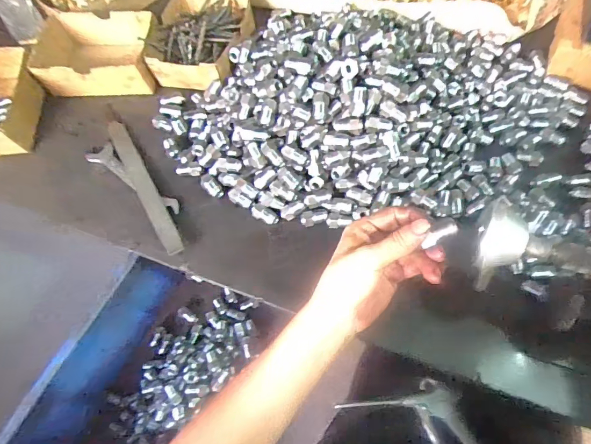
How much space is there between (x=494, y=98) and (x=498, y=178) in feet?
0.426

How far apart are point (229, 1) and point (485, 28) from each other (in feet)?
1.375

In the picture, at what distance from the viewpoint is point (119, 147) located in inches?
24.18

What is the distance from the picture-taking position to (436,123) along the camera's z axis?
51.3 cm

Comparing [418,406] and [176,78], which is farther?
[176,78]

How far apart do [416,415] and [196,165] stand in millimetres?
463

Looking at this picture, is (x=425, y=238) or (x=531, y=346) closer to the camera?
(x=425, y=238)

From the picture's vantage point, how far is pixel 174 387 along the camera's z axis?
61.1 centimetres

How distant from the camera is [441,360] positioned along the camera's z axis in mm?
415

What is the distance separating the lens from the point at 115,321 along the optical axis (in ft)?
2.091

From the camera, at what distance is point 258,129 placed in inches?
19.80

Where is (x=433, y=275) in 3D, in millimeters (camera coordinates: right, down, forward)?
(115, 45, 303)

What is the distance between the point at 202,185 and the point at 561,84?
53.8 cm

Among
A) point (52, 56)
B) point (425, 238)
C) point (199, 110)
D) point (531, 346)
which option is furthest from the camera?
point (52, 56)

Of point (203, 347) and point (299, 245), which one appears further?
point (203, 347)

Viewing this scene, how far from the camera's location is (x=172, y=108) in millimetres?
634

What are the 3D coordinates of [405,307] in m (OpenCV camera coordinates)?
(0.136, 0.105, 0.450)

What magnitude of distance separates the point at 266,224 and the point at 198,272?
113mm

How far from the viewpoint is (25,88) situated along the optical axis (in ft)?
2.145

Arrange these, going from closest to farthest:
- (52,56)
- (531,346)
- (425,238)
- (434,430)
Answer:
(425,238) → (531,346) → (434,430) → (52,56)

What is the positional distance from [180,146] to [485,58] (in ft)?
1.591

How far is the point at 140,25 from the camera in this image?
0.690 meters

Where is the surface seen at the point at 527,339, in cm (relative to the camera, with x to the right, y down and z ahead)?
(26.2, 13.3, 39.4)
